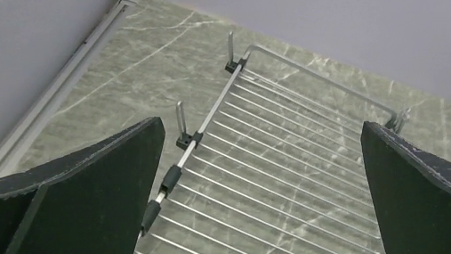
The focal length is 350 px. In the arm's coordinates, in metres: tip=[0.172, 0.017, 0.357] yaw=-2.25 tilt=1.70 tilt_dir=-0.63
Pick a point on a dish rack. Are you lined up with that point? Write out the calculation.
Dish rack: pixel (261, 212)
Where the gripper would land if lowered vertically: below the image
Error right in the image ≈ 0.116 m
Error up in the image ≈ 0.149 m
Image right, in the arm's axes = (cos(yaw), sin(yaw)) = (cos(-2.25), sin(-2.25)) = (-0.628, -0.778)
Image up, in the arm's axes = (-sin(yaw), cos(yaw)) = (0.778, -0.628)
Move = error right × image right + error up × image up = 0.116 × (-0.628, -0.778) + 0.149 × (0.778, -0.628) = (0.043, -0.184) m
Goal = tip + move = (0.172, 0.017) + (0.043, -0.184) = (0.215, -0.167) m
Distance to move = √(0.043² + (-0.184)²) = 0.189 m
Lined up (within 0.02 m)? 0.189 ≥ 0.02, so no
